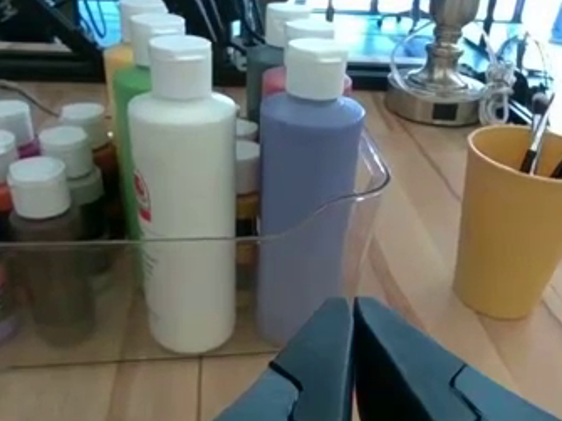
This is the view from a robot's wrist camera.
Planning a pinch grasp on the tall white bottle located at 182,118: how wide is it? (in cm) No need to be exact. Leave out the unit.
5

How far back from the lens is the tall white bottle located at 182,118? (in cm) No need to be exact. Leave out the unit.
23

Does the lavender bottle located at 311,118 or the thin paintbrush located at 527,155 sit farther from the camera?
thin paintbrush

